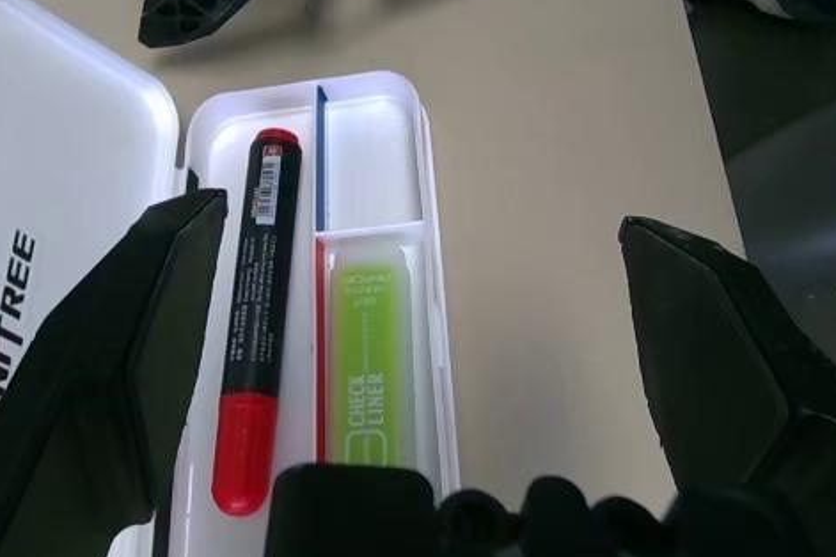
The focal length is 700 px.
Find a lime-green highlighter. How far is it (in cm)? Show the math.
Position in the image: (370, 300)
Endpoints: (326, 356), (410, 355)
Span in pixels = sqrt((410 - 326)^2 + (356 - 355)^2) = 84 px
Physical span ≈ 2.5 cm
Distance from the camera = focal length * physical span / span in pixels = 700 * 2.5 / 84 = 20.8 cm
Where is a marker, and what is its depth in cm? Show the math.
Position in the image: (252, 375)
Endpoints: (238, 515), (275, 129)
Span in pixels = sqrt((275 - 238)^2 + (515 - 129)^2) = 388 px
Physical span ≈ 12.2 cm
Distance from the camera = focal length * physical span / span in pixels = 700 * 12.2 / 388 = 22.0 cm
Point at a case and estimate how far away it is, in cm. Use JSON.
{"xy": [23, 132], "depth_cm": 20.1}
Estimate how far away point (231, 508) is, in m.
0.192
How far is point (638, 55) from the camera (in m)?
0.248
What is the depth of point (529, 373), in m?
0.207
